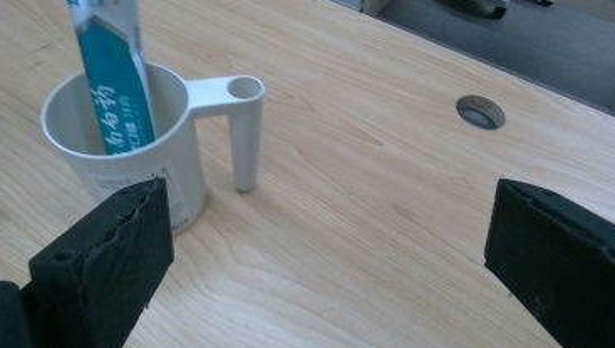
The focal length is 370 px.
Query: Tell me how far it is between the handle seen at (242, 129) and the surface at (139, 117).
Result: About 5.8 centimetres.
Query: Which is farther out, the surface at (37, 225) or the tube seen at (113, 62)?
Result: The surface at (37, 225).
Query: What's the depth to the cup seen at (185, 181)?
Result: About 22.1 centimetres.
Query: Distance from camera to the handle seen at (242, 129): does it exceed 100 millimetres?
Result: Yep.
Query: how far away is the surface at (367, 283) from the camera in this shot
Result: About 24.8 centimetres.
